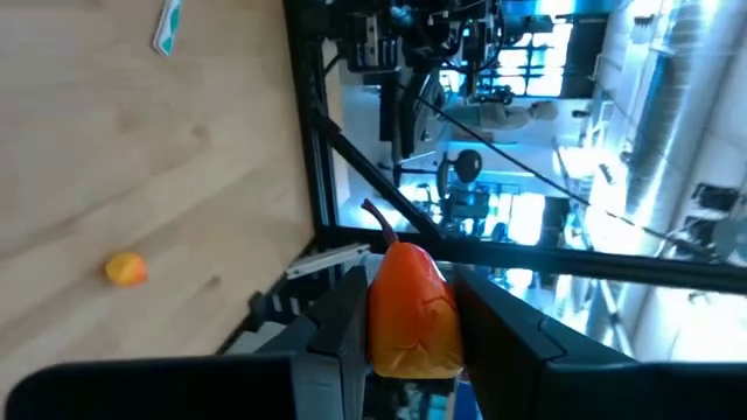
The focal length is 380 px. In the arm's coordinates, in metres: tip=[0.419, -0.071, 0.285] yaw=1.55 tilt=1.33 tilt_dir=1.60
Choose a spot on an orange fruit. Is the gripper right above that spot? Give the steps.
Orange fruit: pixel (411, 309)
Spot straight below the gripper: left of the picture
Gap right in the picture ≈ -0.019 m (as if seen from straight overhead; perspective puts the point's pixel right of the landing spot)
Gap up in the picture ≈ 0.002 m
Picture right, in the arm's axes = (cos(yaw), sin(yaw)) = (cos(1.55), sin(1.55)) = (0.021, 1.000)
Picture up, in the arm's axes = (-sin(yaw), cos(yaw)) = (-1.000, 0.021)
Move = gap right × picture right + gap up × picture up = -0.019 × (0.021, 1.000) + 0.002 × (-1.000, 0.021) = (-0.002, -0.019) m
Goal = tip + move = (0.419, -0.071) + (-0.002, -0.019) = (0.417, -0.090) m
Length of the move = √((-0.002)² + (-0.019)²) = 0.019 m
Lined up (within 0.02 m)? 0.019 < 0.02, so yes
